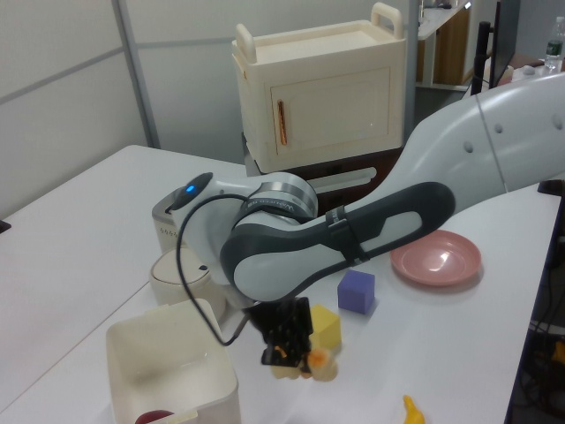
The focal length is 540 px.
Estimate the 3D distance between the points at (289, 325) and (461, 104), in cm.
40.2
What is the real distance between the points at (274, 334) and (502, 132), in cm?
41.4
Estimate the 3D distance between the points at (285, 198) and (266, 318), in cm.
20.1
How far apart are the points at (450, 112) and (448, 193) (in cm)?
8.9
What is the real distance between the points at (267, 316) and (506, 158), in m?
0.374
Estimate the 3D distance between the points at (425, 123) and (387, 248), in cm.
14.1
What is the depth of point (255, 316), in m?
0.740
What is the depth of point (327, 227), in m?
0.547
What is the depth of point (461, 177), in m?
0.536
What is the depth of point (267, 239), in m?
0.561
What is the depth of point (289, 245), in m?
0.558
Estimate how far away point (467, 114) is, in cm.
54.3
